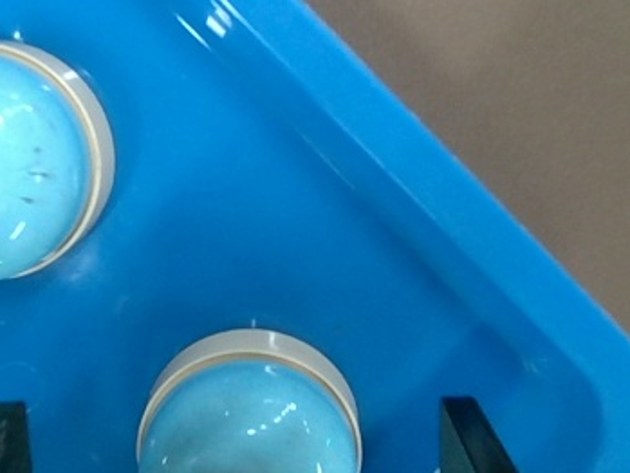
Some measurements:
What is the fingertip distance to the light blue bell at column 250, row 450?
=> 1.6 centimeters
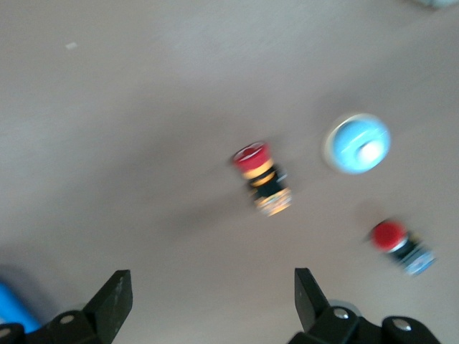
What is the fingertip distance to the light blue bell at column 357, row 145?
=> 20.6 centimeters
